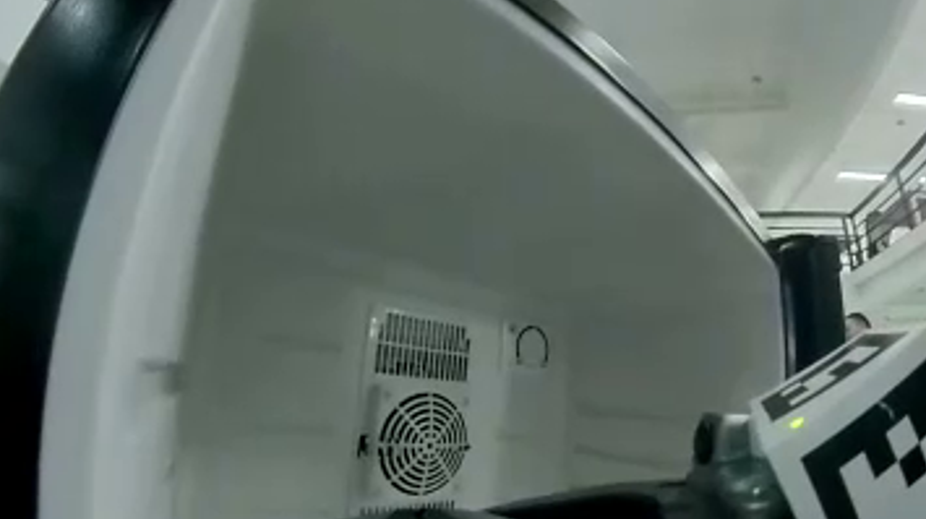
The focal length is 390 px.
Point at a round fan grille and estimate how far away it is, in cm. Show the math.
Location: (423, 436)
Edges: (386, 480), (456, 410)
Apparent size = sqrt((456 - 386)**2 + (480 - 410)**2) = 99 px
Physical size ~ 7.9 cm
Distance = focal length * physical size / apparent size = 390 * 7.9 / 99 = 31.1 cm
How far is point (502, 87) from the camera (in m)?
0.125
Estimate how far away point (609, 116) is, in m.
0.129
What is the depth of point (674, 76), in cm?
477.3
